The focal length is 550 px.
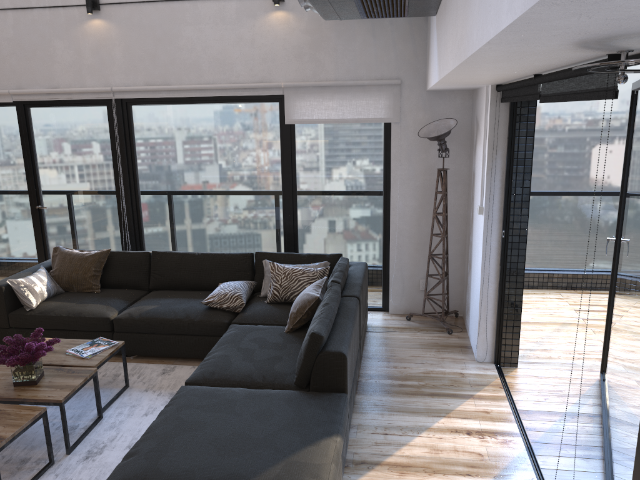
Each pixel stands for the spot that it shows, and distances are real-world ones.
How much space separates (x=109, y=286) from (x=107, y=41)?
7.36ft

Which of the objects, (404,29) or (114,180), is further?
(114,180)

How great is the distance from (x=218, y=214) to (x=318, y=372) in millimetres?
2680

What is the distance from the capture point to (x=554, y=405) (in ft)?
12.1

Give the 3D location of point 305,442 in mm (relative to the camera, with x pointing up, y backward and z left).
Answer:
(-916, -2623, 70)

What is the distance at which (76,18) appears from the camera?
5068 millimetres

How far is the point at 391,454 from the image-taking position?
3.14 m

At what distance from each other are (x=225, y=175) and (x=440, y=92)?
2118 millimetres

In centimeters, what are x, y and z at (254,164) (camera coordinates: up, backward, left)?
(79, -525, 62)

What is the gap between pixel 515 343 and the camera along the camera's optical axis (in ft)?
13.8

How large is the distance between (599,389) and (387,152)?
2559 millimetres

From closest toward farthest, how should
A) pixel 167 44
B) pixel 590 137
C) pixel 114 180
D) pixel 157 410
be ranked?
pixel 157 410 < pixel 167 44 < pixel 114 180 < pixel 590 137

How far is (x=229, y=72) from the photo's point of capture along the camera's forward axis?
499cm

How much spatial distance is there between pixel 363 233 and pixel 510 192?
165 cm

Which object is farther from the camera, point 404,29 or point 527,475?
point 404,29

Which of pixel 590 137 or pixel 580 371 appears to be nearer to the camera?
pixel 580 371

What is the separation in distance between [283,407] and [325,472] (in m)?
0.56

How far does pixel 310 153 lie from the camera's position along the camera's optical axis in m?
5.15

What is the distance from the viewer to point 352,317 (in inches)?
144

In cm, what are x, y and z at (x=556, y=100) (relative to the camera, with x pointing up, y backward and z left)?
(65, -242, -103)

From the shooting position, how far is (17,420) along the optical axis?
289 cm

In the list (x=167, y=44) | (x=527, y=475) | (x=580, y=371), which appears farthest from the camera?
(x=167, y=44)

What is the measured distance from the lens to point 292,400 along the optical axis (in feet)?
9.89
